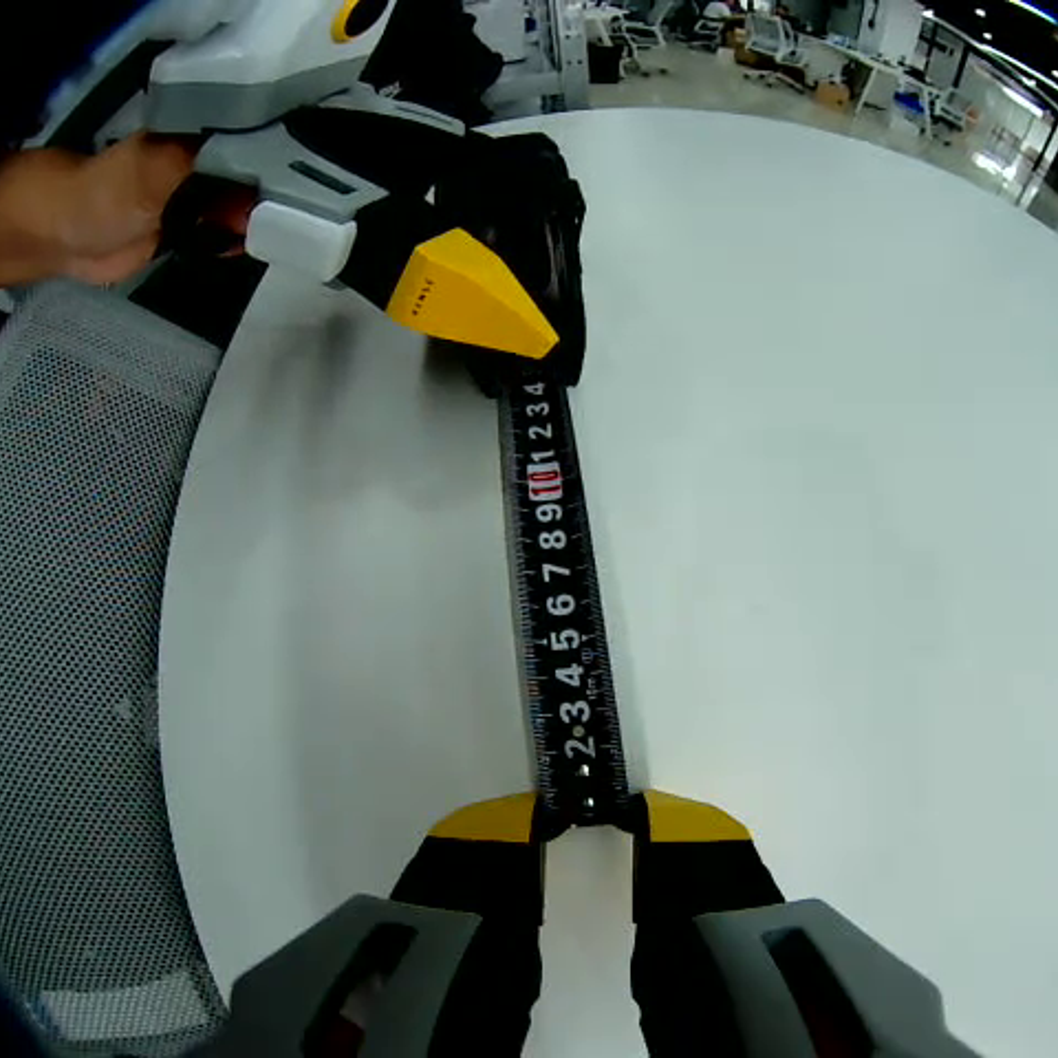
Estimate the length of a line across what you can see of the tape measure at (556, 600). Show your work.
Physical size ~ 2.2 cm
Opposite edges: (515, 607), (598, 595)
Size in pixels = sqrt((598 - 515)**2 + (607 - 595)**2) = 84 px
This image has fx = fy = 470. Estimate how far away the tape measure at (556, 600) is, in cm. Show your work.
Distance = focal length * physical size / size in pixels = 470 * 2.2 / 84 = 12.3 cm
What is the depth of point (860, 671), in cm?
12.9
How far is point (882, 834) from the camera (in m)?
0.11
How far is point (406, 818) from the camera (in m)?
0.12
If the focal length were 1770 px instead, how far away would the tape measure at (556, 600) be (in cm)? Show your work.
Distance = focal length * physical size / size in pixels = 1770 * 2.2 / 84 = 46.4 cm
